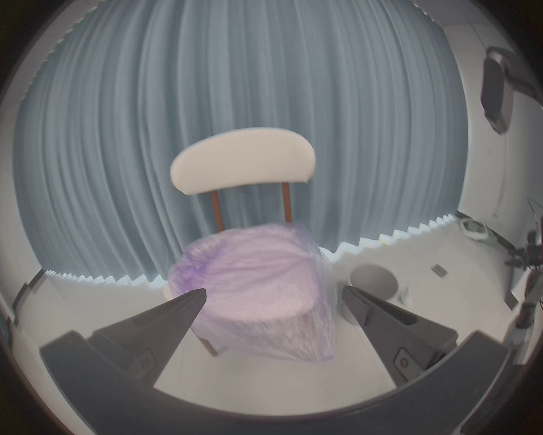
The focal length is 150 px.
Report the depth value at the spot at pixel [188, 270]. 307 mm.
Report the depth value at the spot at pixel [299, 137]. 399 mm.
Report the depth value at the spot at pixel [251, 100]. 536 mm.
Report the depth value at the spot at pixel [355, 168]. 759 mm.
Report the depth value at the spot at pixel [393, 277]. 462 mm.
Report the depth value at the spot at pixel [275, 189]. 658 mm.
